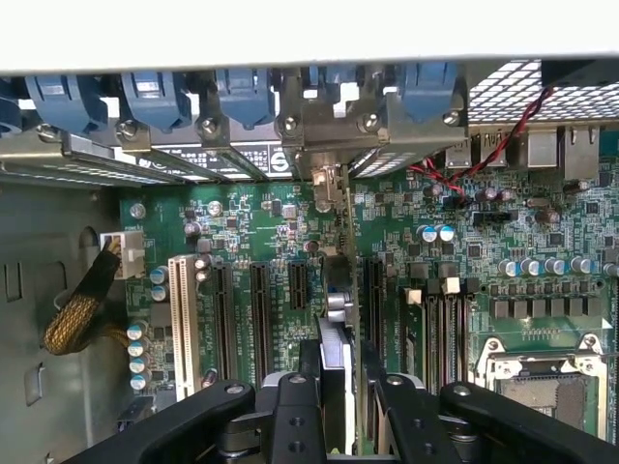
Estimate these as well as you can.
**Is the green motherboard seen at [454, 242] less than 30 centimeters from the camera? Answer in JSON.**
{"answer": true}

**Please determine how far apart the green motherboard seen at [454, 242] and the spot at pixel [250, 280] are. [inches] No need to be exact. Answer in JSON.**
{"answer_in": 4}

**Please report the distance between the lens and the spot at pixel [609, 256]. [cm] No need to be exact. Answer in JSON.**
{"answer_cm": 21}

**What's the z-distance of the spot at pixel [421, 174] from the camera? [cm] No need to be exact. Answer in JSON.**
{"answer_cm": 20}

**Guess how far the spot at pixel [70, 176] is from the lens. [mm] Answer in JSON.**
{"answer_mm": 137}

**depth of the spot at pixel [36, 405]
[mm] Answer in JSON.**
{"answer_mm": 149}

